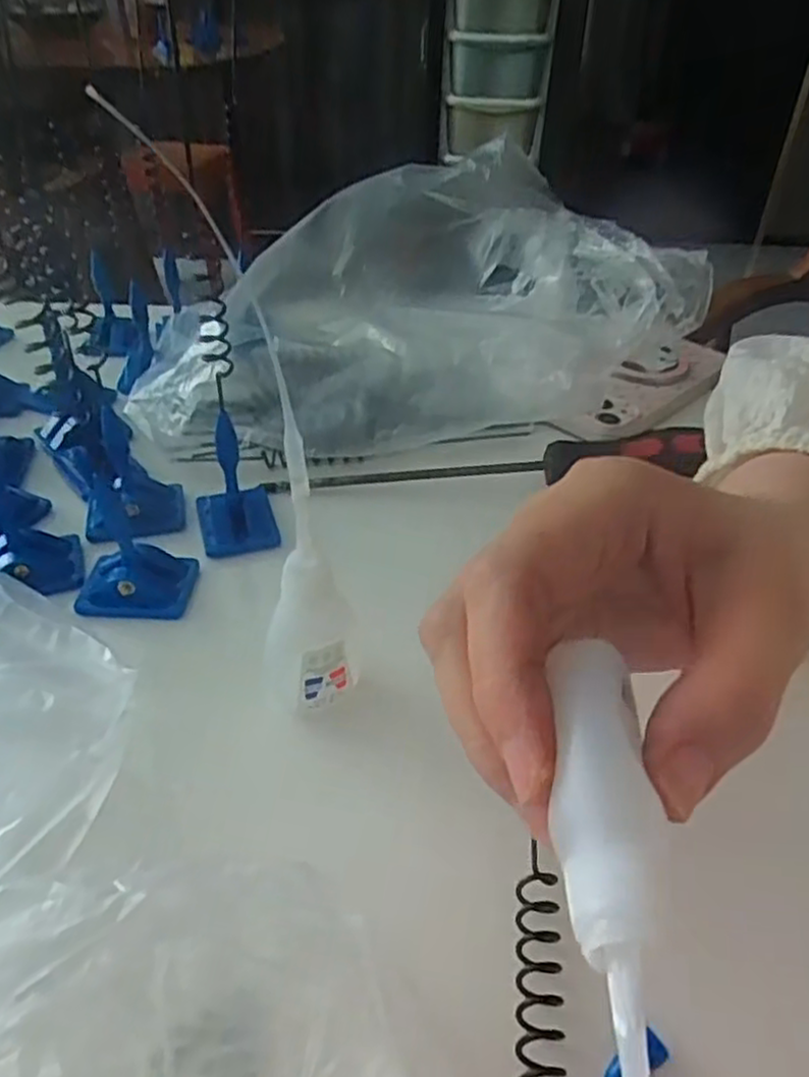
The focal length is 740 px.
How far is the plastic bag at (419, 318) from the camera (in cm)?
42.3
